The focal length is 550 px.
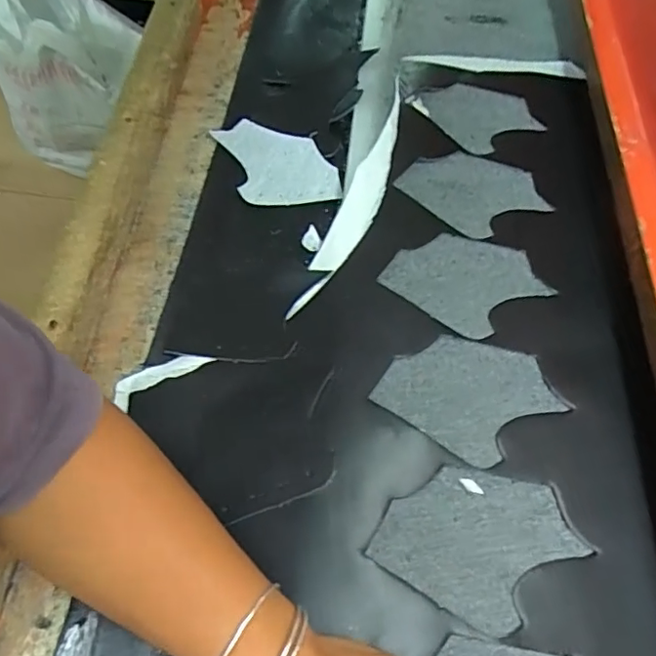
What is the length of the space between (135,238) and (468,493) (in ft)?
1.17

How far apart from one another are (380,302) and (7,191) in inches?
63.46

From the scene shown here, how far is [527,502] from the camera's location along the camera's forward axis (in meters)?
0.40

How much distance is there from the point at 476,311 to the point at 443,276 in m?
0.04

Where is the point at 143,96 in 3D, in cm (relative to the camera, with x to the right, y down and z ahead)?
(-17.2, -21.7, 51.8)

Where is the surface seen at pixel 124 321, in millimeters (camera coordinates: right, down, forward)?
(-169, -5, 461)

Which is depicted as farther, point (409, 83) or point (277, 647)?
point (409, 83)

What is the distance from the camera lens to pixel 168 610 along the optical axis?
288 millimetres

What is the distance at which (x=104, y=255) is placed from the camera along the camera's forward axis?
466mm

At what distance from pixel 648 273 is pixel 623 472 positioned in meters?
0.15

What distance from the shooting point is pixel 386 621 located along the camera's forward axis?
0.35 meters

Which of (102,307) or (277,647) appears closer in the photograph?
(277,647)

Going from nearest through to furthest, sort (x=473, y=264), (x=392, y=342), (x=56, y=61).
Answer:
(x=392, y=342)
(x=473, y=264)
(x=56, y=61)

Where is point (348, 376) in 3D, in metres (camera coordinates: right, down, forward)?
(0.016, 0.038, 0.437)

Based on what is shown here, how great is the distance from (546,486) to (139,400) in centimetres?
31.1

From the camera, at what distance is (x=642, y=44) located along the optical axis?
1.800 ft

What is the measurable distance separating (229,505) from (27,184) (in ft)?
5.23

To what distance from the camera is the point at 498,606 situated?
365 mm

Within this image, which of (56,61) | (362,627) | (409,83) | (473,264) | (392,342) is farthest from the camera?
(56,61)

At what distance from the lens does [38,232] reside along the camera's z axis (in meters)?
1.75

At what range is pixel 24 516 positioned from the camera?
287mm

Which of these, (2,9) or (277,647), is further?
(2,9)

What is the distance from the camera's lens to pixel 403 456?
411 mm
